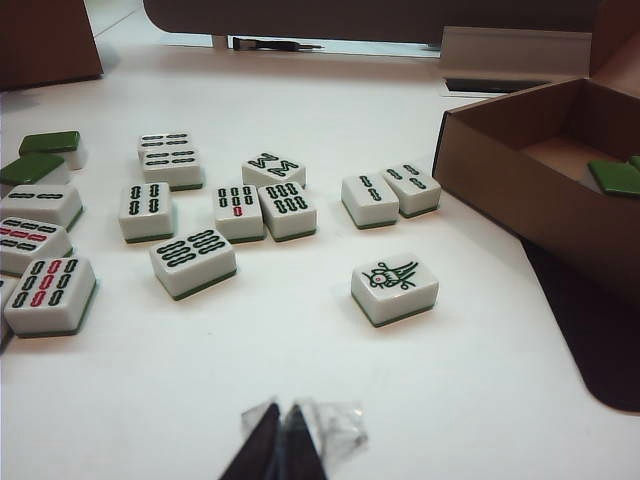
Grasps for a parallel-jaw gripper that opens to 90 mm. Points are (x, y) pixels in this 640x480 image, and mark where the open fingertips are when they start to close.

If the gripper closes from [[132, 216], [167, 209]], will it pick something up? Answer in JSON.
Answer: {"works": false, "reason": "too_narrow"}

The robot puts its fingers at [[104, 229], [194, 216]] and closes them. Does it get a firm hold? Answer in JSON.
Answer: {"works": true}

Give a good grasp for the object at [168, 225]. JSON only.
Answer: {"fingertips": [[109, 223], [190, 213]]}

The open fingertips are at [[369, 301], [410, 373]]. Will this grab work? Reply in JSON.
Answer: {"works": false, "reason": "finger_hits_object"}

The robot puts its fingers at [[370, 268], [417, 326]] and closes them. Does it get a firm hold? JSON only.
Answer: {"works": true}

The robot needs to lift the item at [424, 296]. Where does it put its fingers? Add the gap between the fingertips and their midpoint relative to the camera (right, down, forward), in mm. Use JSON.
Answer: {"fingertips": [[372, 258], [420, 337]], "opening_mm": 71, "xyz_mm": [41, 33, 282]}

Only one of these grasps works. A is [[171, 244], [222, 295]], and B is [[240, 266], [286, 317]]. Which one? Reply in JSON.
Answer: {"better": "A", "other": "finger_hits_object"}

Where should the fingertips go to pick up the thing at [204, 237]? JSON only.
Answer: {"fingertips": [[132, 301], [254, 248]]}

